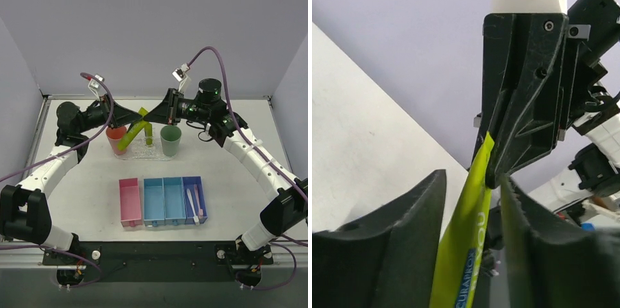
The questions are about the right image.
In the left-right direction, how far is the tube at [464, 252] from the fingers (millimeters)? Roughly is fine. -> 3 mm to the left
